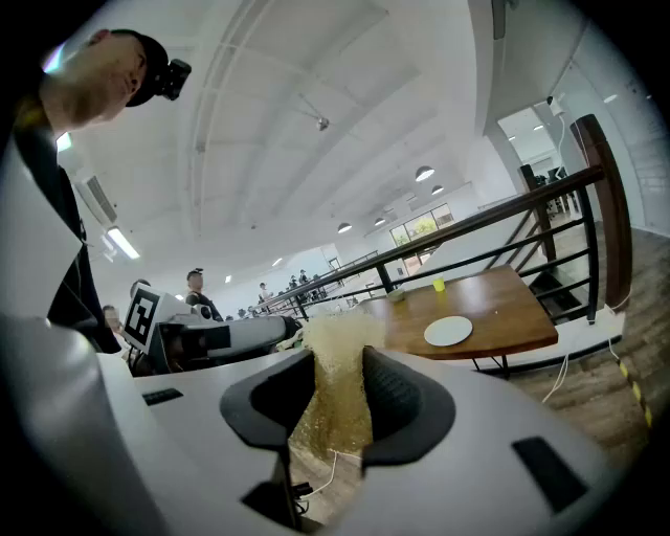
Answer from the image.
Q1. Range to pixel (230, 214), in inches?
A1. 144.6 in

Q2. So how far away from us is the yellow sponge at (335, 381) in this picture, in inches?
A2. 3.8 in

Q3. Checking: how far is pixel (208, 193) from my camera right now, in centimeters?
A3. 273.5 cm

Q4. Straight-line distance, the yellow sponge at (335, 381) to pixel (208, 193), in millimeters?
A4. 4240 mm

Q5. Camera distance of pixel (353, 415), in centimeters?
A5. 9.3 cm

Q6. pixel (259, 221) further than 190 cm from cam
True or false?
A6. true

